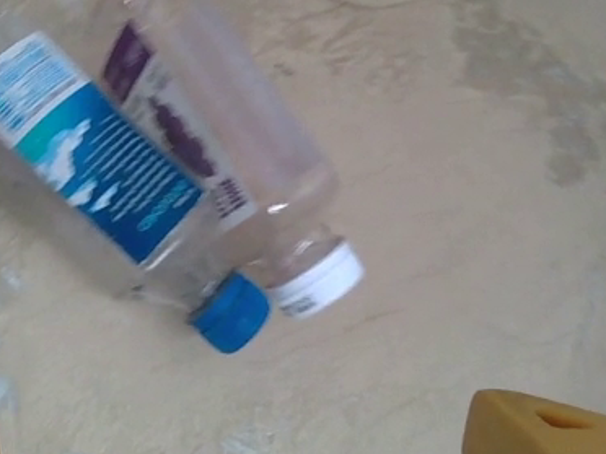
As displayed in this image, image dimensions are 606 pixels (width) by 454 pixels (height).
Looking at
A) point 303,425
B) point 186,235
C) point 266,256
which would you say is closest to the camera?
point 186,235

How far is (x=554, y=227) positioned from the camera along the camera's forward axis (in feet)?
1.373

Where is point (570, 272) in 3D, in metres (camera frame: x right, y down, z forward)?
(0.162, 0.027, 0.413)

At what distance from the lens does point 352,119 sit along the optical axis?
363 mm

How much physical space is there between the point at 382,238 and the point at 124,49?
17.0cm

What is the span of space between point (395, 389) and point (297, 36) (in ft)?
0.649

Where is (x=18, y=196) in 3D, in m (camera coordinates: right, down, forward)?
(-0.121, -0.013, 0.258)

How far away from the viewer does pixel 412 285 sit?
0.350 m

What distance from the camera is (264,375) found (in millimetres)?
294

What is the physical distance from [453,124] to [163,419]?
0.814 feet

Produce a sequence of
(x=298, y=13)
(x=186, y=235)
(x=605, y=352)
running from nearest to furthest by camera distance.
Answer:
1. (x=186, y=235)
2. (x=298, y=13)
3. (x=605, y=352)

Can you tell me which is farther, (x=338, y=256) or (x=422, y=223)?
(x=422, y=223)

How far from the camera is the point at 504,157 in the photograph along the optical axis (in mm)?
415

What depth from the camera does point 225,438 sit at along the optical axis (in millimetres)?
277

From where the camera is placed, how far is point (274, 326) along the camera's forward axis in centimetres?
30.3

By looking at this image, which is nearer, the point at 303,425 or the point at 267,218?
the point at 267,218

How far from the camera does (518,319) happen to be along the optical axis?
0.381m

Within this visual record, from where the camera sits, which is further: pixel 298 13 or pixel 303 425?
pixel 298 13

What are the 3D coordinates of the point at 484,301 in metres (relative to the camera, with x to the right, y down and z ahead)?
(0.100, 0.041, 0.372)

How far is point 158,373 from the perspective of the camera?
0.269 m

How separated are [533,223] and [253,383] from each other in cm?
21.5

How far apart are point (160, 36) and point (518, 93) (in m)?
0.280

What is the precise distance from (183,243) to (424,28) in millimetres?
254
